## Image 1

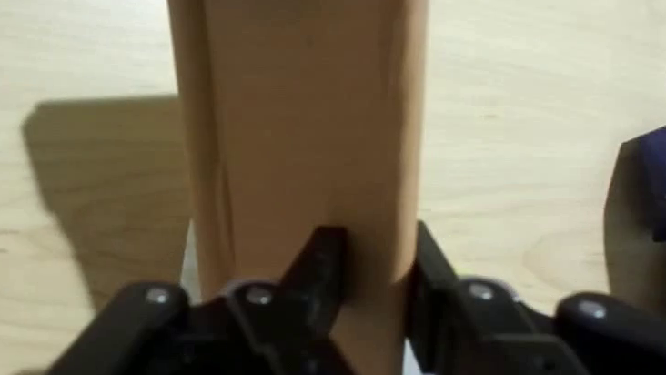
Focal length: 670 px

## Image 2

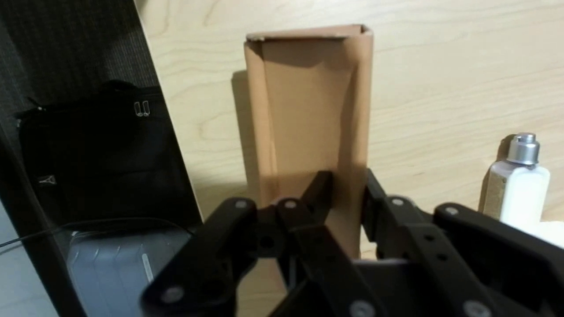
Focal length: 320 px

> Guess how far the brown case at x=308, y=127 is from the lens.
Somewhere near 15.9 cm.
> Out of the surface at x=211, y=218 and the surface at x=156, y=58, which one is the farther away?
I'd go with the surface at x=156, y=58.
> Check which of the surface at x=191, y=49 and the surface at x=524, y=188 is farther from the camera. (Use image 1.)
The surface at x=524, y=188 sits farther back.
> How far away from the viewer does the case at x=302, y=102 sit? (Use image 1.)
Around 15.2 cm.
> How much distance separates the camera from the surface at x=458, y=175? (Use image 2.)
Roughly 25.2 cm from the viewpoint.
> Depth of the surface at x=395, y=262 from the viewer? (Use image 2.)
I'd say 9.7 cm.
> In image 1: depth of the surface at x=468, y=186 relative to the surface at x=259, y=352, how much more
It's 21.9 cm deeper.
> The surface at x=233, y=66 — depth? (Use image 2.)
Depth: 21.8 cm.
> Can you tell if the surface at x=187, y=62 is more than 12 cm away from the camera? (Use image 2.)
Yes
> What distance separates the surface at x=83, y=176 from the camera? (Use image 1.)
24.7 cm from the camera.
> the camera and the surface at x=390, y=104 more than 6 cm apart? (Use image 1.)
Yes
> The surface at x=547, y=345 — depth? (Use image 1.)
It's about 10.8 cm away.
